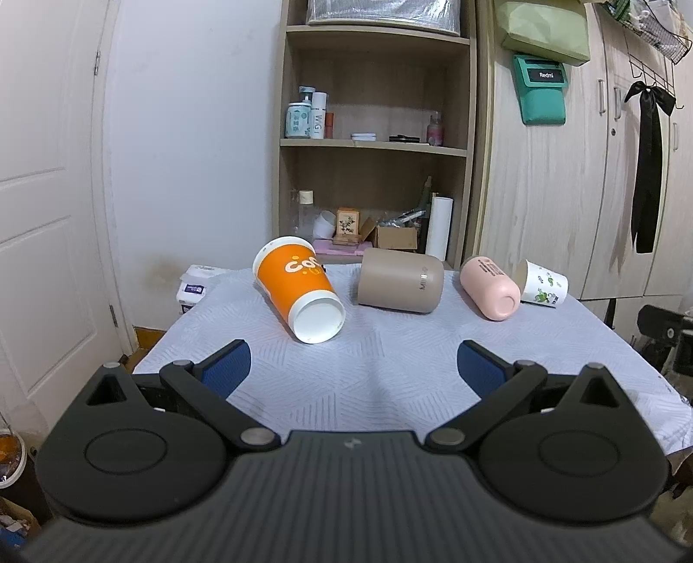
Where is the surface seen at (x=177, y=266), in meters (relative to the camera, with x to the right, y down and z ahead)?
(-0.729, -0.007, 1.224)

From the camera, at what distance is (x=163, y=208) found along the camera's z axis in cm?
113.8

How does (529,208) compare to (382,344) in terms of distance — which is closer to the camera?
(382,344)

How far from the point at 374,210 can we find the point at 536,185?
21.07 inches

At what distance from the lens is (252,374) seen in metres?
0.28

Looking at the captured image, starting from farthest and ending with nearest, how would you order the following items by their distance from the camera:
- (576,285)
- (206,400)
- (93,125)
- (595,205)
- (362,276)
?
(93,125) > (576,285) > (595,205) > (362,276) > (206,400)

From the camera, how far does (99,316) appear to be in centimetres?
108.7

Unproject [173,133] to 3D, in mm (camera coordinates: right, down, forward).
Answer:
(-687, -524, 1036)

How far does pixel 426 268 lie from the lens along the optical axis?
392mm

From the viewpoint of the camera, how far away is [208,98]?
99.9cm

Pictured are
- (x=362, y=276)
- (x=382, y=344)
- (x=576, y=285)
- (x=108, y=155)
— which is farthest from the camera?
(x=108, y=155)

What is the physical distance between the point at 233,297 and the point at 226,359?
326mm

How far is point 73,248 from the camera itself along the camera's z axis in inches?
36.24

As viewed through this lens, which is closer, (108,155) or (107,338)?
(108,155)

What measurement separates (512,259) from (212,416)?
0.82 metres

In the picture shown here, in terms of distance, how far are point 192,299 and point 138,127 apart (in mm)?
768

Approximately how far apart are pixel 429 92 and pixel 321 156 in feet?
1.38

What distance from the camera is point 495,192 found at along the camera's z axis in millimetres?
699

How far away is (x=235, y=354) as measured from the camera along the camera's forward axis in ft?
0.42

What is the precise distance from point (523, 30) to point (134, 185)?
1.43 m

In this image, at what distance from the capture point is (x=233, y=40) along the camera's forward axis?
3.025 ft

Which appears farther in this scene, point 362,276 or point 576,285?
point 576,285

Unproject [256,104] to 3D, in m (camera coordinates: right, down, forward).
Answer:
(-0.336, -0.587, 1.014)
